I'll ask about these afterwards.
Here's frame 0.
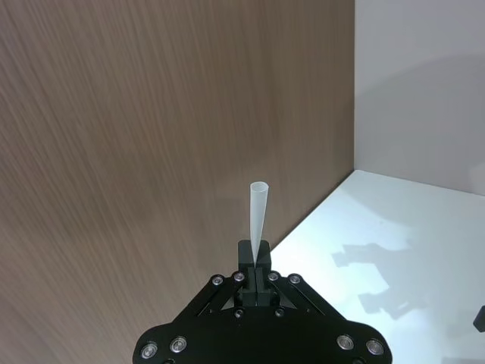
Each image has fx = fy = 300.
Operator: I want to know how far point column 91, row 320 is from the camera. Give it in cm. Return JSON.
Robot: {"estimate_cm": 32.9}
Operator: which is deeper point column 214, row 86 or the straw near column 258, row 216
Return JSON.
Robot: {"estimate": "point column 214, row 86"}
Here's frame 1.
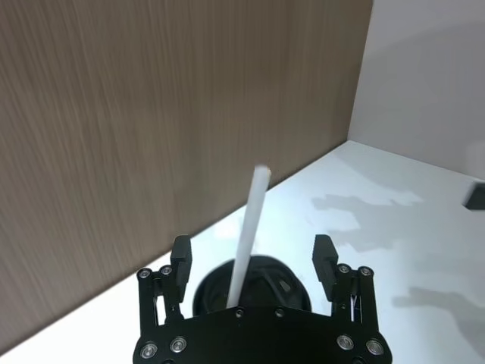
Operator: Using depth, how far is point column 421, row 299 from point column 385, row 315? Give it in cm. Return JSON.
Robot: {"estimate_cm": 5.6}
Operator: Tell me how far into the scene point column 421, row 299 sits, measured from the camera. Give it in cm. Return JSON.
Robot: {"estimate_cm": 35.0}
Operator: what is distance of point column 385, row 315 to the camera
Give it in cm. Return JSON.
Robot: {"estimate_cm": 33.2}
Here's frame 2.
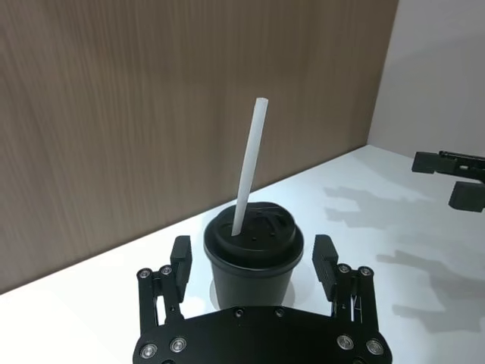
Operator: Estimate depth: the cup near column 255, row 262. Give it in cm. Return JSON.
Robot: {"estimate_cm": 23.8}
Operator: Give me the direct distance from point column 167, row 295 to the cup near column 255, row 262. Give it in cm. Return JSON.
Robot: {"estimate_cm": 10.1}
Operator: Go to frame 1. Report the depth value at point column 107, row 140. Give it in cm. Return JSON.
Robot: {"estimate_cm": 27.7}
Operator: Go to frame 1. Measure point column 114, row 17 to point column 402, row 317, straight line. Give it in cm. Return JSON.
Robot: {"estimate_cm": 41.2}
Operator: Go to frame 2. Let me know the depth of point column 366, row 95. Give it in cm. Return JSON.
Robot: {"estimate_cm": 69.1}
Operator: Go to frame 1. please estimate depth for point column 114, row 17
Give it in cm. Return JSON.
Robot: {"estimate_cm": 24.3}
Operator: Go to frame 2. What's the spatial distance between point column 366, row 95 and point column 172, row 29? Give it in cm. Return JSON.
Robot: {"estimate_cm": 51.4}
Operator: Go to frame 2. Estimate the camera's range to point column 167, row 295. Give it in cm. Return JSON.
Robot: {"estimate_cm": 14.9}
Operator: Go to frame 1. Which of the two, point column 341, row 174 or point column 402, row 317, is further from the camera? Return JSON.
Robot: {"estimate": "point column 341, row 174"}
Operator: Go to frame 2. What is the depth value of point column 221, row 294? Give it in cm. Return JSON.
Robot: {"estimate_cm": 27.3}
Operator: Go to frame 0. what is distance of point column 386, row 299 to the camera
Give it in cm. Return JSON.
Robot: {"estimate_cm": 43.5}
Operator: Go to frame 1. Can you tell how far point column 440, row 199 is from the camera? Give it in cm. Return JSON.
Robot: {"estimate_cm": 52.6}
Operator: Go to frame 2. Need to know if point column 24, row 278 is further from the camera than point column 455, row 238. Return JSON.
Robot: {"estimate": false}
